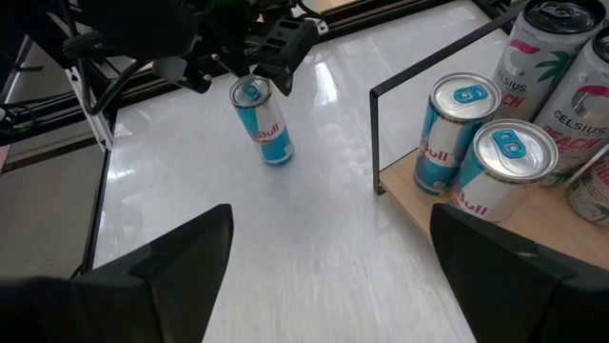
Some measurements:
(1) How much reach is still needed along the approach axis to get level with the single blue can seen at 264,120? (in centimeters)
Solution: 27.8
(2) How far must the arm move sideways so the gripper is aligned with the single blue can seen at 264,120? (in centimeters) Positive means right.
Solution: -5.8
